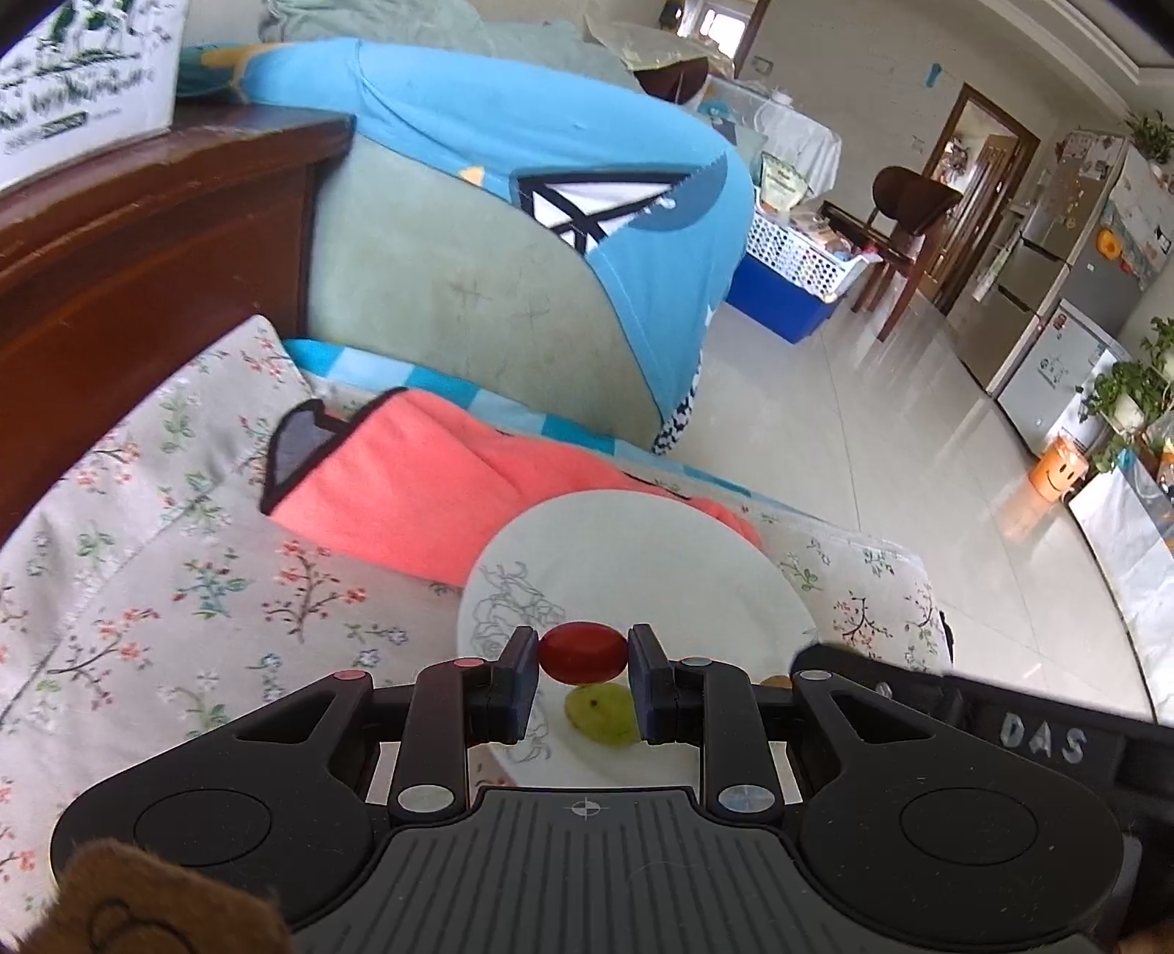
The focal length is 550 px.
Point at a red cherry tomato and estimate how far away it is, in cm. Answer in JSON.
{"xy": [577, 654], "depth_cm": 13.8}
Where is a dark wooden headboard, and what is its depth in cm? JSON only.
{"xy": [169, 236], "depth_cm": 20.6}
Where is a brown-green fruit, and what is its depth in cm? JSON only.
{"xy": [601, 710], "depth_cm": 21.4}
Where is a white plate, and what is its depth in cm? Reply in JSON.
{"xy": [617, 558], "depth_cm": 29.9}
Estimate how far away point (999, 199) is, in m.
2.956
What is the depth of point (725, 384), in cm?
127.3
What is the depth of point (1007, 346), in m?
2.213
